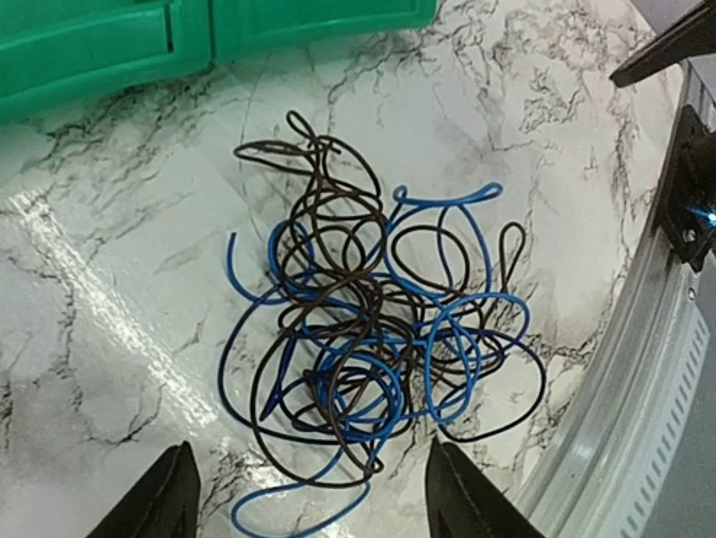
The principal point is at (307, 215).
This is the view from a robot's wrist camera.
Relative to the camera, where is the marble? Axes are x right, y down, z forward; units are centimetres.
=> -9.5, 3.3, 15.4
